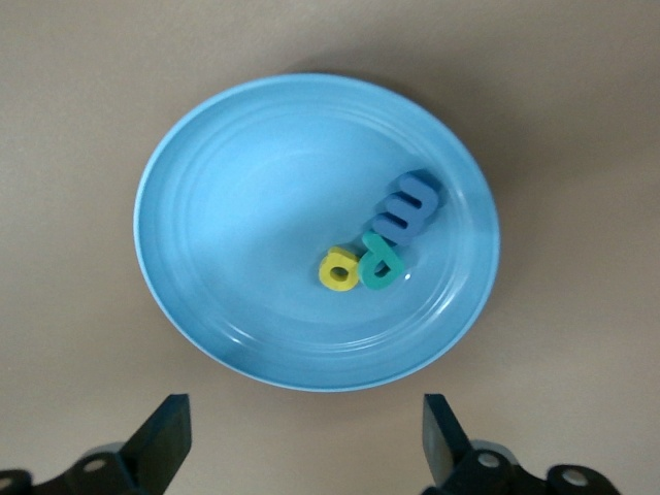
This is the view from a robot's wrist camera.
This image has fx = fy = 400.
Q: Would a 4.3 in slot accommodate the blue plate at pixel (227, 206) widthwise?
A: no
